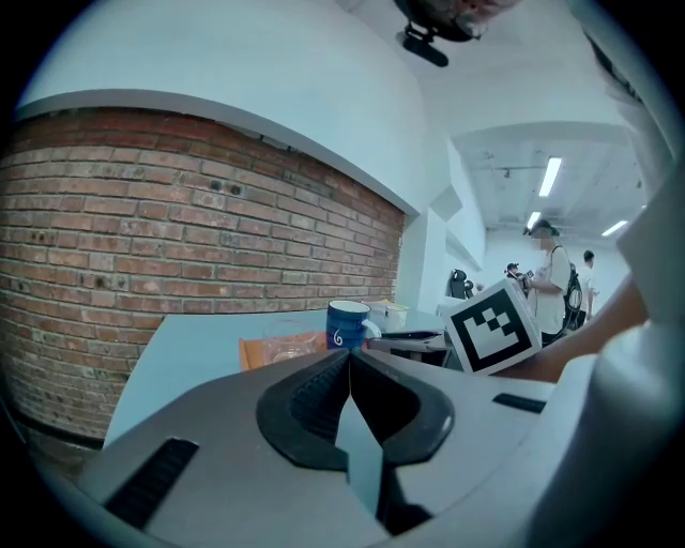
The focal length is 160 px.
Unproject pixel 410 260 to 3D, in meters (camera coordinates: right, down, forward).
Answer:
(0.452, -0.085, 1.087)

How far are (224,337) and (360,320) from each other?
1.215ft

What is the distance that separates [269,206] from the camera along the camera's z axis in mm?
545

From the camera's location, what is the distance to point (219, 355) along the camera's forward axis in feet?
0.910

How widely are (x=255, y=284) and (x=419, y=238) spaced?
1015 millimetres

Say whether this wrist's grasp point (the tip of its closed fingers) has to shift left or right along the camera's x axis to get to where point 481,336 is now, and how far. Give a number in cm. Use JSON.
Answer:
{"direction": "right", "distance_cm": 9.7}

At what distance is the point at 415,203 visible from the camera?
0.965 metres

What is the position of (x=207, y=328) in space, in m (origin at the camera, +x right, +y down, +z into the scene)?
(-0.399, 0.159, 0.368)

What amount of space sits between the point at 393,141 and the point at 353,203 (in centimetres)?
46.3

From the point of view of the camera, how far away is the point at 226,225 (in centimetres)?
46.1

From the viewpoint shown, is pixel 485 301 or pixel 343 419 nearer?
pixel 485 301

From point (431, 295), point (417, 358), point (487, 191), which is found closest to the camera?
point (417, 358)

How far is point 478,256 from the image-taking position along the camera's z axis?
3.038 m

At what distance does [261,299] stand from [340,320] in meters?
0.448

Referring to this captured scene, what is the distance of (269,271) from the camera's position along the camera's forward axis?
1.898ft

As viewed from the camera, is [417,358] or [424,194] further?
[424,194]

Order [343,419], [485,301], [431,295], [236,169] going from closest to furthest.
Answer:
1. [485,301]
2. [343,419]
3. [236,169]
4. [431,295]

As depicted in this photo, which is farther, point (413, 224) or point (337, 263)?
point (413, 224)

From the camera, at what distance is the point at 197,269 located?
41.5 centimetres

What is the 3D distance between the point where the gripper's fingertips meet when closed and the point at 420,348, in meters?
0.084

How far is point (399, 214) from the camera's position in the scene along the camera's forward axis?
3.581 feet

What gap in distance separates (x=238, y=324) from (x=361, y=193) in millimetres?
830

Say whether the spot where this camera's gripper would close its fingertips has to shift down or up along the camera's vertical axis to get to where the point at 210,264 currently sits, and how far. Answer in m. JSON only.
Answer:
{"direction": "up", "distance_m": 0.079}

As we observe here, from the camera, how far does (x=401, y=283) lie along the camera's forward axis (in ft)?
3.678

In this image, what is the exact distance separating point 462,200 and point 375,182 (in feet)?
2.851

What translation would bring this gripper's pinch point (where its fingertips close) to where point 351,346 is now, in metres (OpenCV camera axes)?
(0.001, 0.066, 0.139)

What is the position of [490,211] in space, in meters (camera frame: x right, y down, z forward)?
(3.638, -1.548, 3.116)
